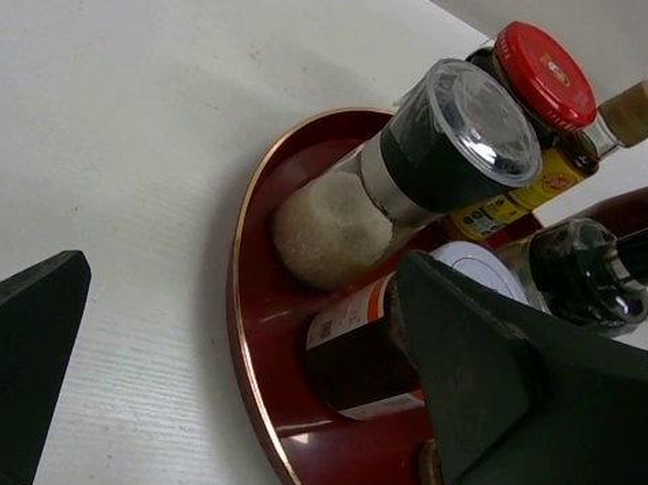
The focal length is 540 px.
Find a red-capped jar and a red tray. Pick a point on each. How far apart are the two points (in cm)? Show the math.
Red-capped jar: at (528, 62), depth: about 25.6 cm
Red tray: at (347, 470), depth: about 26.0 cm
Offset across the image: about 21.7 cm
Depth offset = 26.0 - 25.6 = 0.4 cm
Distance = sqrt(offset across the image^2 + depth offset^2) = sqrt(21.7^2 + 0.4^2) = 21.7 cm
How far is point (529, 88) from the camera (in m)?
0.254
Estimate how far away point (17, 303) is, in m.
0.107
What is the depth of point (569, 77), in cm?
27.7
